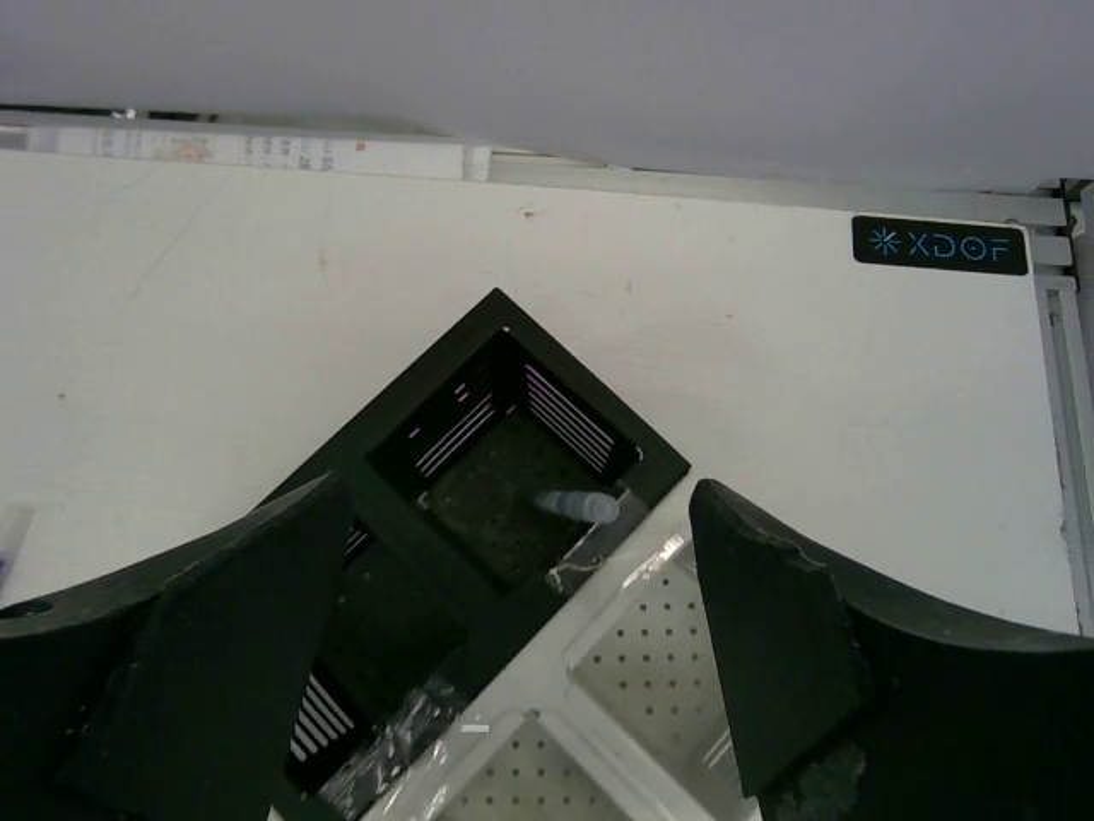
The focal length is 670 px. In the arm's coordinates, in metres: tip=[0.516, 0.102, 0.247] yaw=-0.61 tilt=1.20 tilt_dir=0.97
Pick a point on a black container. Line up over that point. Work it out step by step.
Black container: pixel (496, 419)
Where the gripper would land: (541, 581)
Error right in the image ≈ -0.025 m
Error up in the image ≈ 0.081 m
Image right, in the arm's axes = (cos(yaw), sin(yaw)) = (cos(-0.61), sin(-0.61)) = (0.820, -0.573)
Image up, in the arm's axes = (-sin(yaw), cos(yaw)) = (0.573, 0.820)
Move = error right * image right + error up * image up = -0.025 * (0.820, -0.573) + 0.081 * (0.573, 0.820) = (0.026, 0.081) m
New position = tip + move = (0.516, 0.102) + (0.026, 0.081) = (0.542, 0.183) m
Distance to move = sqrt(0.026^2 + 0.081^2) = 0.085 m
Lined up before the move (within 0.02 m)? 0.085 >= 0.02, so no
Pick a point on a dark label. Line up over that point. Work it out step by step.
Dark label: pixel (910, 243)
Where the gripper would land: (541, 581)
Error right in the image ≈ 0.233 m
Error up in the image ≈ 0.211 m
Image right, in the arm's axes = (cos(yaw), sin(yaw)) = (cos(-0.61), sin(-0.61)) = (0.820, -0.573)
Image up, in the arm's axes = (-sin(yaw), cos(yaw)) = (0.573, 0.820)
Move = error right * image right + error up * image up = 0.233 * (0.820, -0.573) + 0.211 * (0.573, 0.820) = (0.312, 0.040) m
New position = tip + move = (0.516, 0.102) + (0.312, 0.040) = (0.828, 0.142) m
Distance to move = sqrt(0.312^2 + 0.040^2) = 0.315 m
Lined up before the move (within 0.02 m)? 0.315 >= 0.02, so no
